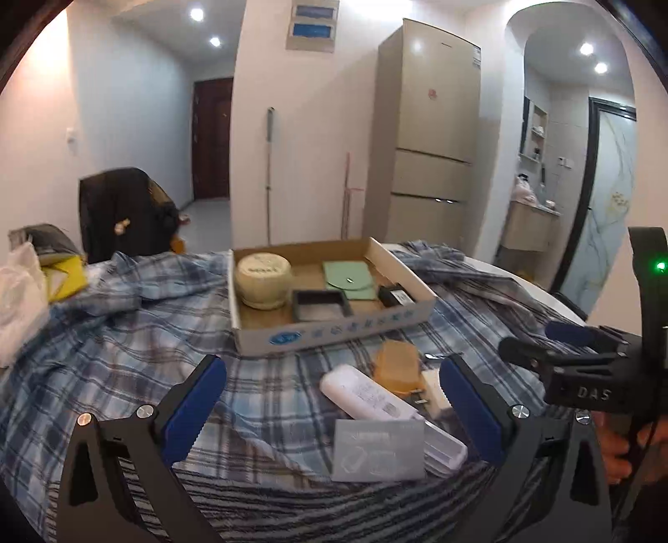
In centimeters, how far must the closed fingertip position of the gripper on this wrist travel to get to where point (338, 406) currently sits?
10.7

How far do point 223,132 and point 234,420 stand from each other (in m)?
4.46

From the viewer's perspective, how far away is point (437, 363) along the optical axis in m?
0.26

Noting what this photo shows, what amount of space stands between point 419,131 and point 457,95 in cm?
36.6

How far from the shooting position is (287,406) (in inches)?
8.00

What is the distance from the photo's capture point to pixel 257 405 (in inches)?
7.88

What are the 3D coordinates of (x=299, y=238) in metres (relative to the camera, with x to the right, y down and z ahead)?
(-0.248, -0.314, 1.834)

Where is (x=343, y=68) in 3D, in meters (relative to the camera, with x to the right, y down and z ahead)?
(0.064, -1.425, 1.275)

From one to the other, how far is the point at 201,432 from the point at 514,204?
216.2cm

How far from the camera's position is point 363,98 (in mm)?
1408

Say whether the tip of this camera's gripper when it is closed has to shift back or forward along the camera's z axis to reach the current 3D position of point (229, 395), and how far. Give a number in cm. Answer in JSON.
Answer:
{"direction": "forward", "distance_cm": 7.3}

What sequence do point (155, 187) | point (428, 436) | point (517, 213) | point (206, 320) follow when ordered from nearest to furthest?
point (428, 436)
point (206, 320)
point (155, 187)
point (517, 213)

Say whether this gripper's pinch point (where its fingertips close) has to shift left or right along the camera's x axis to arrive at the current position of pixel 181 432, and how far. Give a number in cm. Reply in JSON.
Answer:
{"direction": "left", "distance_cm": 4.9}

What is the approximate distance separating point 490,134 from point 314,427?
6.344ft

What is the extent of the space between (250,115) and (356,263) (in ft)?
4.98

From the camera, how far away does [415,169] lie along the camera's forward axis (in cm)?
124.8

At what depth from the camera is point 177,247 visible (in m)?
1.99

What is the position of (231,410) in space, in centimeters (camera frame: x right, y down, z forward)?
(-8.2, 10.4, 17.8)

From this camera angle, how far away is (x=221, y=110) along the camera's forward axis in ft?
10.47

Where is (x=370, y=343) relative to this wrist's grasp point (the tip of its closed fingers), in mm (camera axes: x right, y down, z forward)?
(42, 35, 151)

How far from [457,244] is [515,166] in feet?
2.60

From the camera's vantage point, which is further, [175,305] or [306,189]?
[306,189]

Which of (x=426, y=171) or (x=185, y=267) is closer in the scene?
(x=185, y=267)

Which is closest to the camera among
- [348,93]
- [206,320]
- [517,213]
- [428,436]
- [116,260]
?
[428,436]

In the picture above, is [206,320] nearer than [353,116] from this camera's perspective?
Yes

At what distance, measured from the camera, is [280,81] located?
4.147 feet

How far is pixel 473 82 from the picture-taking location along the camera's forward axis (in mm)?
983
